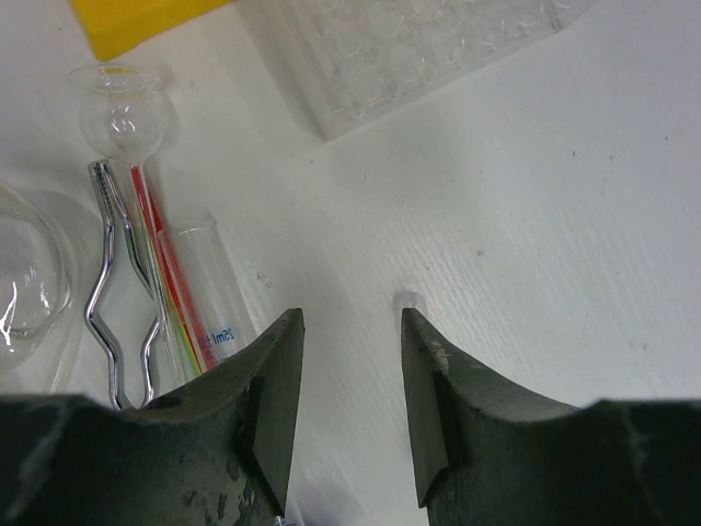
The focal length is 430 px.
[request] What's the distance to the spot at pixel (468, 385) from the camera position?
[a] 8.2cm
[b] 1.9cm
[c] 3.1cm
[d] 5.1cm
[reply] [a]
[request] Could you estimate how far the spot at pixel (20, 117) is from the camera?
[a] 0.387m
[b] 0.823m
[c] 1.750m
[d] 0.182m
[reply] [d]
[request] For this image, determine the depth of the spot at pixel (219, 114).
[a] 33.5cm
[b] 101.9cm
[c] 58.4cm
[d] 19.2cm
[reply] [d]
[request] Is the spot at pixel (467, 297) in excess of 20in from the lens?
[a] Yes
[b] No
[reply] [b]
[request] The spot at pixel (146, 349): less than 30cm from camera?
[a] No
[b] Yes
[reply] [b]
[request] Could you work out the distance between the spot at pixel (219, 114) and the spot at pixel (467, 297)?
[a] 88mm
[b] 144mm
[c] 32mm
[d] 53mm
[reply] [b]
